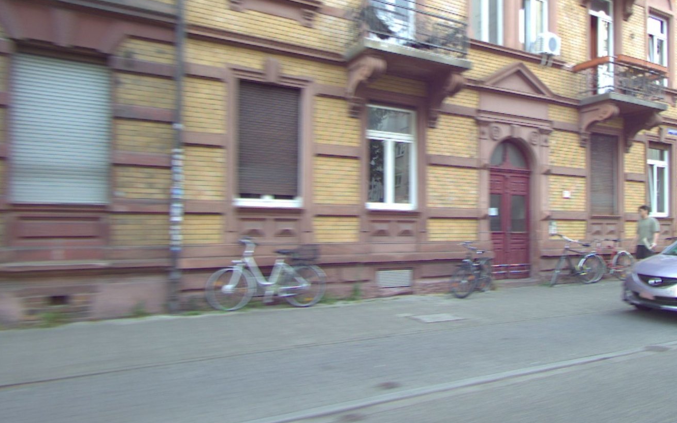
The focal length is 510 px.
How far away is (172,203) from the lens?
831 cm

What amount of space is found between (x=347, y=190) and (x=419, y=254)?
6.48 ft

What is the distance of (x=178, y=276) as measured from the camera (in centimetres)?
836

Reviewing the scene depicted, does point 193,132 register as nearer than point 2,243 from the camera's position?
No

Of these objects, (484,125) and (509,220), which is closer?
(484,125)

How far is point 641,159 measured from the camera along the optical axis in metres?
13.5

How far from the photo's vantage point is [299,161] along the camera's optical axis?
30.9ft

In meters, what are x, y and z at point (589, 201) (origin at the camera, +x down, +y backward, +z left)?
(-0.25, -12.86, -6.65)

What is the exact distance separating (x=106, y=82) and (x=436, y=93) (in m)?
5.86

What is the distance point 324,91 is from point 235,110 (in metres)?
1.64

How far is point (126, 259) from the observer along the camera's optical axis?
802 centimetres

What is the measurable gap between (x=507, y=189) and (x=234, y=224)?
6479 mm

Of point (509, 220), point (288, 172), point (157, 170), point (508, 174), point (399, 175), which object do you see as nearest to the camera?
point (157, 170)

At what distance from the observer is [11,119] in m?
7.86

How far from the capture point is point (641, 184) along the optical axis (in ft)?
44.2

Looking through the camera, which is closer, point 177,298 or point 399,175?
point 177,298

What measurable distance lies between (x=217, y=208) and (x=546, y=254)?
7.71m

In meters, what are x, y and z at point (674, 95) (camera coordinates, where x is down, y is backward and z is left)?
(-3.36, -14.24, -10.11)

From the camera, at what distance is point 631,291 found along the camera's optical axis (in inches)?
309

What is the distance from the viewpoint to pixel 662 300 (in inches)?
290

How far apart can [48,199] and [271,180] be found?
3274 mm

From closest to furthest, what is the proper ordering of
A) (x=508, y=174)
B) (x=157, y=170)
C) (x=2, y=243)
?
(x=2, y=243) → (x=157, y=170) → (x=508, y=174)

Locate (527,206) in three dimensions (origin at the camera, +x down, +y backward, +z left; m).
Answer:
(-0.10, -11.96, -4.60)
